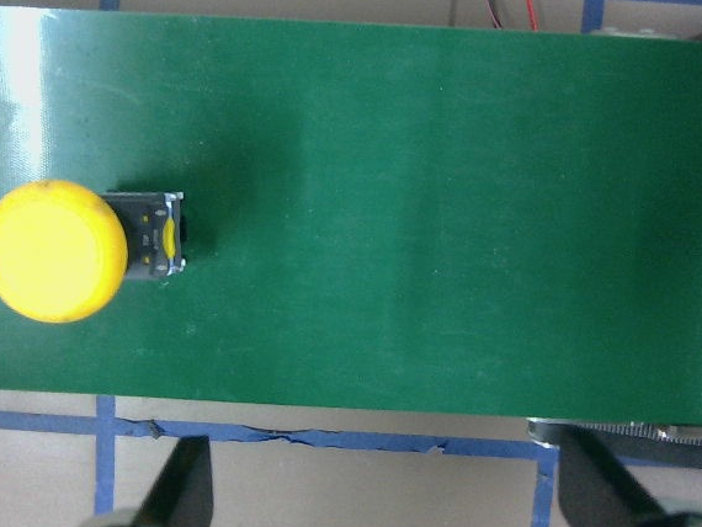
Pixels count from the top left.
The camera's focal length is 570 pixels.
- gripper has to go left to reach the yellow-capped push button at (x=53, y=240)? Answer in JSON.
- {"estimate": true}
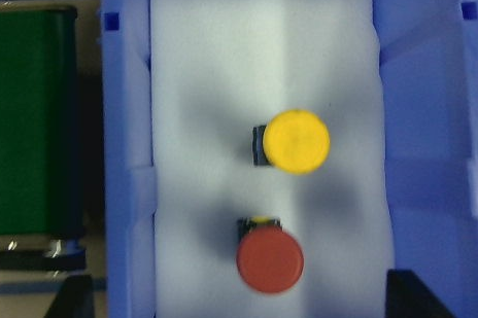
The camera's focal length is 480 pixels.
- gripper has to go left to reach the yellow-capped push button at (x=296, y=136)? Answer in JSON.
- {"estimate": false}
